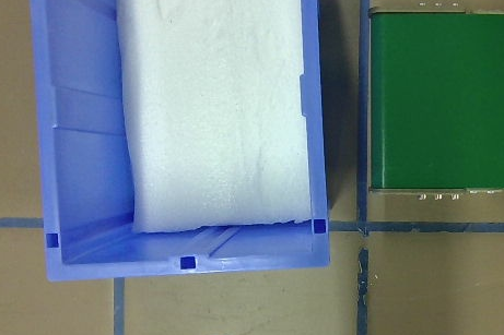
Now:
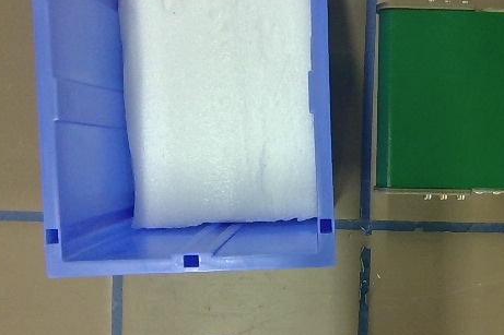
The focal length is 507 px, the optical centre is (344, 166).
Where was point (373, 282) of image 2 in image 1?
[371, 282]
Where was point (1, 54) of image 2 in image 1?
[4, 64]
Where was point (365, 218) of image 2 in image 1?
[362, 220]
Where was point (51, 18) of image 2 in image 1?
[50, 27]
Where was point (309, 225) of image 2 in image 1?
[305, 226]
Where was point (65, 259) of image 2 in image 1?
[65, 262]
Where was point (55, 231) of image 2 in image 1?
[55, 236]
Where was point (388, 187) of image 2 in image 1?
[383, 187]
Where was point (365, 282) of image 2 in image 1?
[363, 283]
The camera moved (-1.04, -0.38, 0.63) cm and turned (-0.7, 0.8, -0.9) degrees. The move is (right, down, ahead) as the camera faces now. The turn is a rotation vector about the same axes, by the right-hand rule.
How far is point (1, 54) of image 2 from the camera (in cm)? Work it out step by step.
Same point in image 1: (4, 64)
Lens distortion: small
Corrected for the turn = (4, 64) rotated by (0.7, -0.8, 0.9) degrees = (-6, 51)
Disparity in x = -6 − 1 = -7 px, too small to triangulate
Depth by eye ≈ 47.6 cm
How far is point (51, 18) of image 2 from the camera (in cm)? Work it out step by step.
Same point in image 1: (50, 27)
Lens distortion: small
Corrected for the turn = (50, 27) rotated by (0.7, -0.8, 0.9) degrees = (42, 14)
Disparity in x = 42 − 51 = -9 px, too small to triangulate
Depth by eye ≈ 35.0 cm
